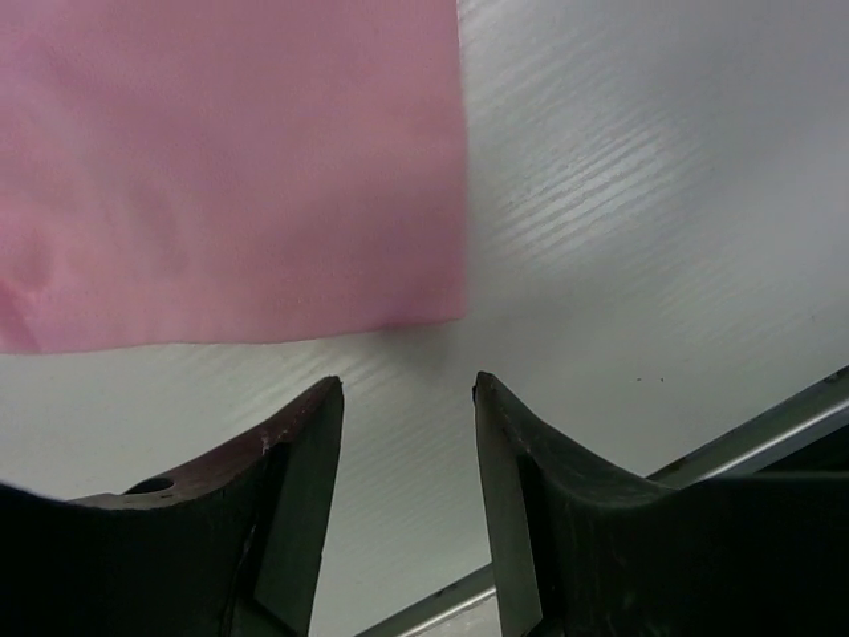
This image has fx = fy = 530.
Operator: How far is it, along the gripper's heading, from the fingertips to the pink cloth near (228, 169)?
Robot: The pink cloth near (228, 169) is 0.049 metres ahead.
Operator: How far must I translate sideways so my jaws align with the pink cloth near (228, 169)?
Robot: About 0.051 metres left.
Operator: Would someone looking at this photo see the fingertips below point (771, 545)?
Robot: No.
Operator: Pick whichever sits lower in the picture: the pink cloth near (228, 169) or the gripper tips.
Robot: In the picture, the gripper tips appear lower than the pink cloth near (228, 169).
